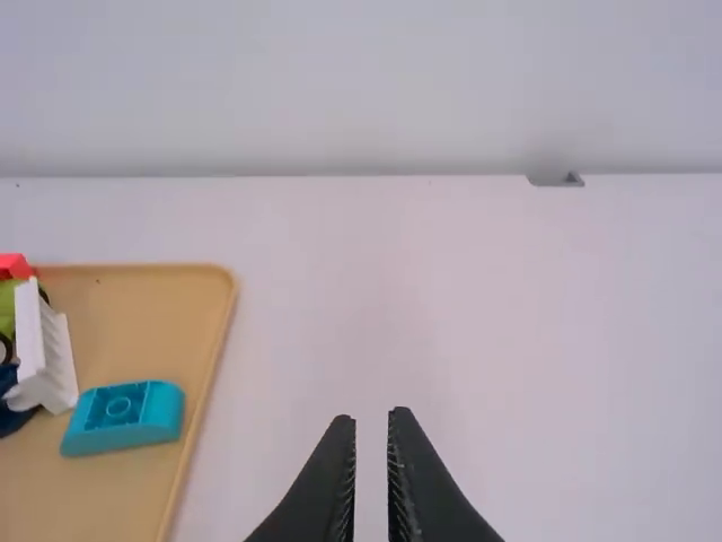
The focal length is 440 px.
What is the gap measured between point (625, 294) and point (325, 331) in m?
0.259

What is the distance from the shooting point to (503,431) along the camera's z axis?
0.275 meters

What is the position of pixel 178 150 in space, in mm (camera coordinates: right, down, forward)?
(-239, -155, 545)

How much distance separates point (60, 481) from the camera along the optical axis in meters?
0.243

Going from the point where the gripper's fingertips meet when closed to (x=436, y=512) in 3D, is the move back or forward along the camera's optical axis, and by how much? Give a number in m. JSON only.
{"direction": "back", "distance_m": 0.039}

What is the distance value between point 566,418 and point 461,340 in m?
0.088

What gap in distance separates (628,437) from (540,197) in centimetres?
30.6

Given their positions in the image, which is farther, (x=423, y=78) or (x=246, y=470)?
(x=423, y=78)

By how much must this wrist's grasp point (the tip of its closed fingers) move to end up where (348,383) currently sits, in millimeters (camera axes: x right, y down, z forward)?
(-16, 40, 207)

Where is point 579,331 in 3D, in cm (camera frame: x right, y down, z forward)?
(16.3, 4.4, 34.2)

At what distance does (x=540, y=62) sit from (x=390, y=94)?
17.2 centimetres

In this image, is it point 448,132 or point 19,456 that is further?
point 448,132

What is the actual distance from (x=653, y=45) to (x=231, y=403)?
56.4cm

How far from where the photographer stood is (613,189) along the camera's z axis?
526mm

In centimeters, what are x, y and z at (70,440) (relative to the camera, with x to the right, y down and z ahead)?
(-16.8, 9.3, 24.4)

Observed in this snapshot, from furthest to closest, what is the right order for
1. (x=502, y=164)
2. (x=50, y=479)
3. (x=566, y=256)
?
1. (x=502, y=164)
2. (x=566, y=256)
3. (x=50, y=479)

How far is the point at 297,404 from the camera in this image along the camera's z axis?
28.9 cm

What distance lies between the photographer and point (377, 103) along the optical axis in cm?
51.8

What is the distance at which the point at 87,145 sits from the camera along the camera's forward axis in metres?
0.535

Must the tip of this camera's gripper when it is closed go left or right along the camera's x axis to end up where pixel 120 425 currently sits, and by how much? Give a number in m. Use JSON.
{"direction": "left", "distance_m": 0.141}

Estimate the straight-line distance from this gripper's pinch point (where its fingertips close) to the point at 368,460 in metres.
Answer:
0.181

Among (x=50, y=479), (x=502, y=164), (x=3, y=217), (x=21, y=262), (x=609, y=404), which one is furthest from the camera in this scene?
(x=502, y=164)

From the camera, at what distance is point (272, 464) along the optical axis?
0.256 meters

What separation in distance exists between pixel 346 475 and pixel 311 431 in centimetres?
21.2

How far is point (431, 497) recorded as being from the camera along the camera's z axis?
0.194ft

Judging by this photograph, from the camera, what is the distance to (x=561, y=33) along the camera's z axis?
1.557ft

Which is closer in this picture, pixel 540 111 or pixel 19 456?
pixel 19 456
